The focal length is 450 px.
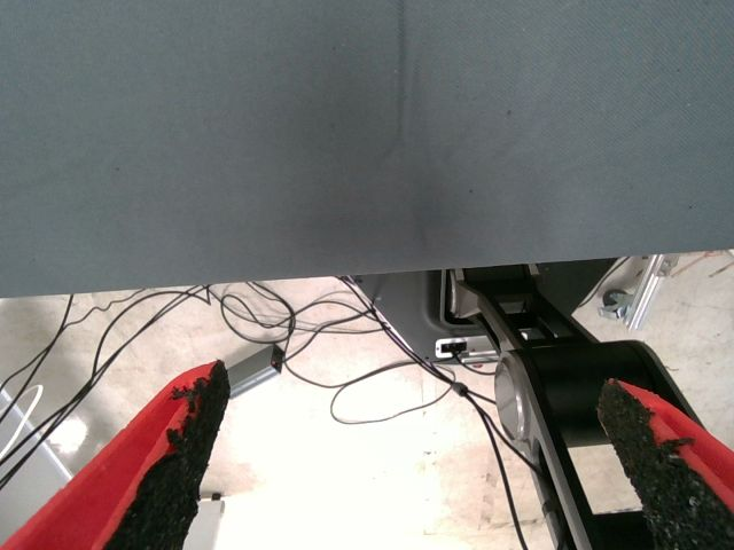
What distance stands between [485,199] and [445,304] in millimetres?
737

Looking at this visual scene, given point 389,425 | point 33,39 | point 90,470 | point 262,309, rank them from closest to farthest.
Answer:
point 90,470
point 33,39
point 262,309
point 389,425

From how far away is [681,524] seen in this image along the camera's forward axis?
2.85 inches

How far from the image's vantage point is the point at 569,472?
413mm

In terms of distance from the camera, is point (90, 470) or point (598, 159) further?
point (598, 159)

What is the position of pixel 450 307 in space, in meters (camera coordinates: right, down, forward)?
(0.157, 0.058, 0.934)

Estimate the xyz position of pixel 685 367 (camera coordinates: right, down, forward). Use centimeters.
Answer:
(105.1, 29.6, 149.4)

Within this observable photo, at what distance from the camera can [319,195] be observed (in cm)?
20.1

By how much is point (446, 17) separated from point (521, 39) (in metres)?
0.031

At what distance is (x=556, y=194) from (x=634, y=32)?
0.227ft

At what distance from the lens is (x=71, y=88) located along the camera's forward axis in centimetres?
17.0

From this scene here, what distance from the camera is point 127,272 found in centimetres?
21.7

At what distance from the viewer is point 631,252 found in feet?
0.753

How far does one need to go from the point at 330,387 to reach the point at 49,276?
4.374 feet

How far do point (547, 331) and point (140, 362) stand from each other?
48.11 inches

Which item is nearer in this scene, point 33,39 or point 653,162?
point 33,39

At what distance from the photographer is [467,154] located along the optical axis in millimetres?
195

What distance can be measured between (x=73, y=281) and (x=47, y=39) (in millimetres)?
110

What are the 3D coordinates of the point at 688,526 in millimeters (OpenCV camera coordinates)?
(50, 40, 71)

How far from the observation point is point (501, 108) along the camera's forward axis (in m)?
0.185

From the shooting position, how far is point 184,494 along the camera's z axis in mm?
76

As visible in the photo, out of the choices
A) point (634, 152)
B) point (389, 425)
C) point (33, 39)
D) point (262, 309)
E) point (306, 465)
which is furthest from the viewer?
point (306, 465)

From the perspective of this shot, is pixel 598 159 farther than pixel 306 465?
No
